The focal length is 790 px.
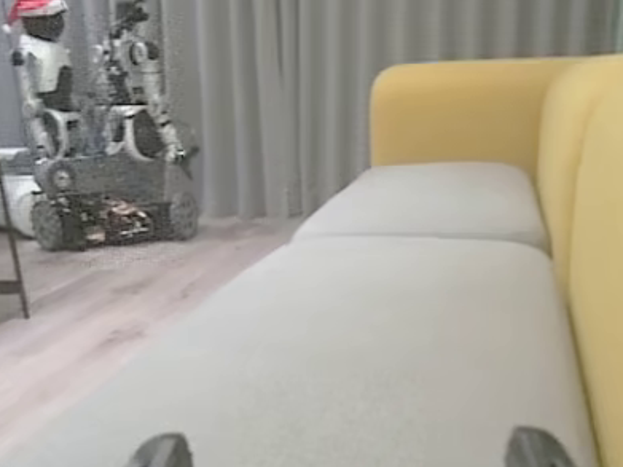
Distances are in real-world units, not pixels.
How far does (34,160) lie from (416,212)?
2.35 meters

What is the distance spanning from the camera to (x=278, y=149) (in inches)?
152.48

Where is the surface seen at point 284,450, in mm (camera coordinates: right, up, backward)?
(-24, -185, -658)

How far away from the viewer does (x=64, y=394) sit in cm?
177.3

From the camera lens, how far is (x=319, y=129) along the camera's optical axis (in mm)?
3815

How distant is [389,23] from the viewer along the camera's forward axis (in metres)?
3.67

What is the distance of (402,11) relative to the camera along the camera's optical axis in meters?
3.65

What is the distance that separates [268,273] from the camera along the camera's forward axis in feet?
4.30

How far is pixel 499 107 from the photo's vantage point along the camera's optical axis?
271.0 centimetres

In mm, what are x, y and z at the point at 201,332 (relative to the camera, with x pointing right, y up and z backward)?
(-139, -125, -998)

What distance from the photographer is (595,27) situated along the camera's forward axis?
136.54 inches

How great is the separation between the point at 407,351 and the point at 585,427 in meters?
0.21

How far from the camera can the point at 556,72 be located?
2.65 metres

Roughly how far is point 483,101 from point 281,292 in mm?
1774

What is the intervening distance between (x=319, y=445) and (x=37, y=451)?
26.1cm

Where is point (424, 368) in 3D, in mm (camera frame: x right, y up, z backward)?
(121, -143, -827)
